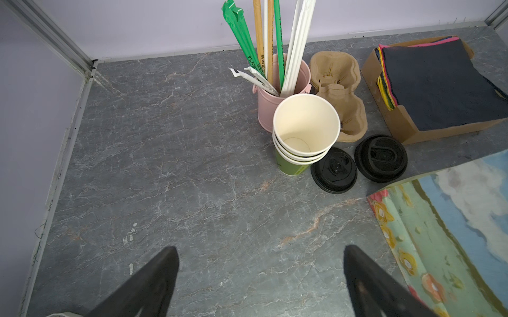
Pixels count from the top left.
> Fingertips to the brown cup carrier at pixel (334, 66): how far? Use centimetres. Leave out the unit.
44.8
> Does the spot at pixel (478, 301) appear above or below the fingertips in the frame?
below
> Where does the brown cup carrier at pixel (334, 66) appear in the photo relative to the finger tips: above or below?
above
